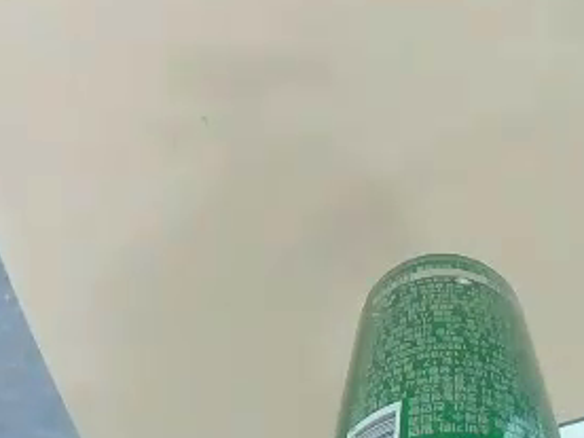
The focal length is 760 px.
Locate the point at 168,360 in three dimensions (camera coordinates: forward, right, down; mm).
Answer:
(500, -84, 93)

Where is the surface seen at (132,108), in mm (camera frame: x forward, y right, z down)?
(467, -99, -69)

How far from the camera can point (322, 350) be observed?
0.477m

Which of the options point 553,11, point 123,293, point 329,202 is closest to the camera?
point 553,11

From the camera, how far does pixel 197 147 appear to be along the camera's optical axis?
1.521ft

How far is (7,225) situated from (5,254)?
22 mm

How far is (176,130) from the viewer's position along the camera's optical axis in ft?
1.522

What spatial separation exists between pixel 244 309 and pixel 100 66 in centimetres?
17.9

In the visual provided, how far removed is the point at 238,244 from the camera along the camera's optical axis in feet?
1.549

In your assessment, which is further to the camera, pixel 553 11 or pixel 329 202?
pixel 329 202

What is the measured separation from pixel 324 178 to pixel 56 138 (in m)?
0.177

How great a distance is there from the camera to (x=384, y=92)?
1.433 ft

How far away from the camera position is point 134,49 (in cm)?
45.9

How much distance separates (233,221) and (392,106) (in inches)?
4.69

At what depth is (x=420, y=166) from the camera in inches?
17.38

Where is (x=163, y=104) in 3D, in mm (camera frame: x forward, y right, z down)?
(462, -79, -71)

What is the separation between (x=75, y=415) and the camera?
52.6cm

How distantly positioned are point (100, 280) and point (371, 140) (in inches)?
7.87

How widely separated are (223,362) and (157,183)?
12.4 cm

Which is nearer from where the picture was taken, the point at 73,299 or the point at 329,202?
the point at 329,202

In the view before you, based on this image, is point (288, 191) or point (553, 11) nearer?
point (553, 11)

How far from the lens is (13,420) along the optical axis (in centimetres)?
157.7

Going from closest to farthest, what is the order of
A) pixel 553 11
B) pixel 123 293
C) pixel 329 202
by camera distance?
pixel 553 11, pixel 329 202, pixel 123 293
